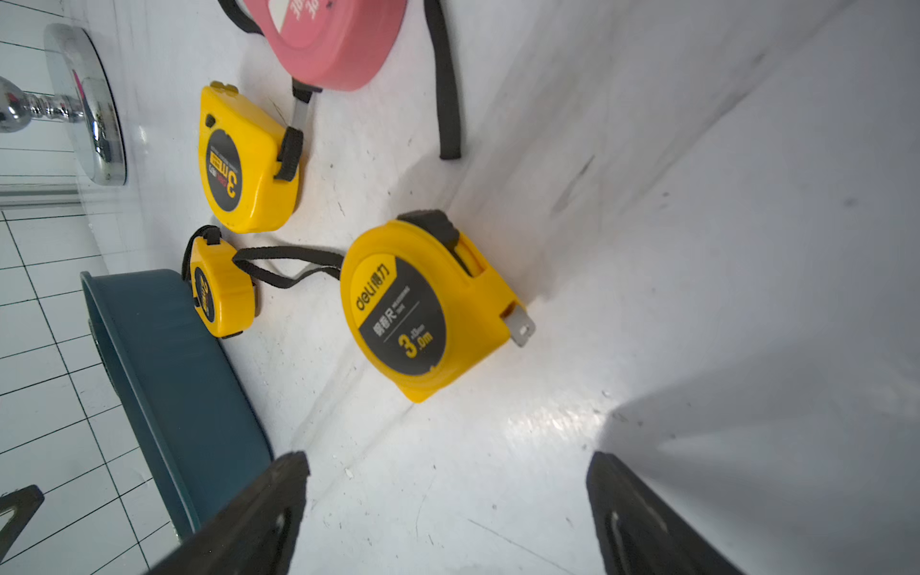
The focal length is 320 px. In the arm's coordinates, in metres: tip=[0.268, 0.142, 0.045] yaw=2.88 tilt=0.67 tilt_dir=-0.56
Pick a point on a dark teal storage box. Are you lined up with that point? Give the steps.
Dark teal storage box: pixel (193, 420)
Spot straight below the gripper: (502, 413)
Error right in the picture ~ -0.247 m
Error up in the picture ~ -0.092 m
Picture right, in the arm's axes = (cos(yaw), sin(yaw)) = (cos(2.88), sin(2.88)) = (-0.966, 0.259)
Picture up, in the arm's axes = (-sin(yaw), cos(yaw)) = (-0.259, -0.966)
Move = error right * picture right + error up * picture up = -0.247 * (-0.966, 0.259) + (-0.092) * (-0.259, -0.966) = (0.262, 0.025) m
New position = tip + move = (0.268, 0.142) + (0.262, 0.025) = (0.530, 0.167) m
Distance to move = sqrt(0.262**2 + 0.025**2) = 0.263 m
Lined up (within 0.02 m)? 0.263 >= 0.02, so no
